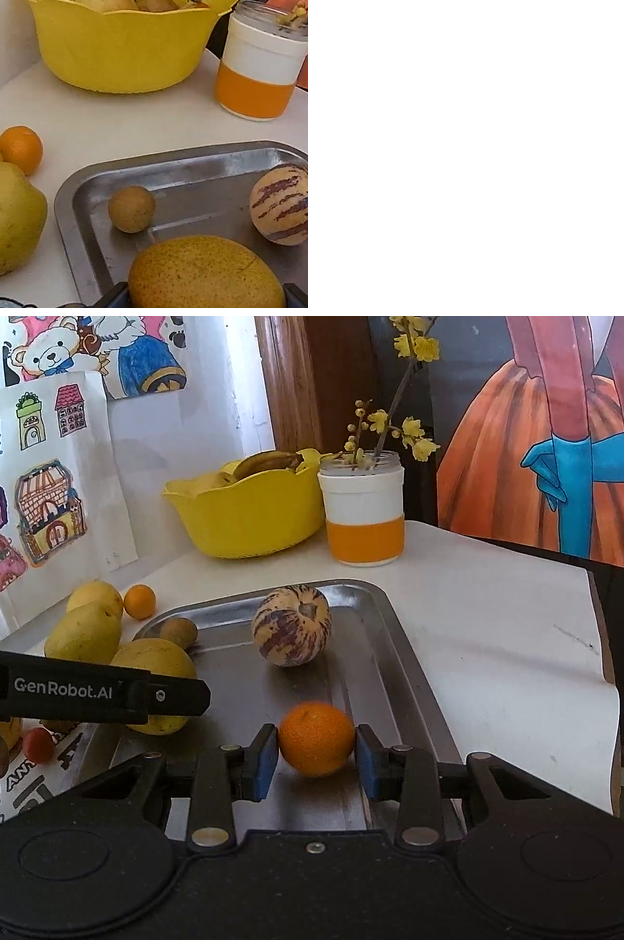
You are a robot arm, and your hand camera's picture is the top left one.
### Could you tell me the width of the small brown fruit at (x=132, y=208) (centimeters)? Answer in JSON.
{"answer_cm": 2.8}

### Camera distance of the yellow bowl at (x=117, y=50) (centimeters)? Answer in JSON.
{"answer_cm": 25.9}

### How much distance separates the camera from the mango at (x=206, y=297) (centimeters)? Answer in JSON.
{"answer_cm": 11.9}

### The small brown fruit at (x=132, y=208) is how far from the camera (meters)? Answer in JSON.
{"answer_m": 0.194}

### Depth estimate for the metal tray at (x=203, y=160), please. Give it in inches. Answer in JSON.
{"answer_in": 10.0}

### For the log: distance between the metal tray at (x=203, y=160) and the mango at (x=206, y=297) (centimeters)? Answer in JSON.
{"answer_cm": 15.0}

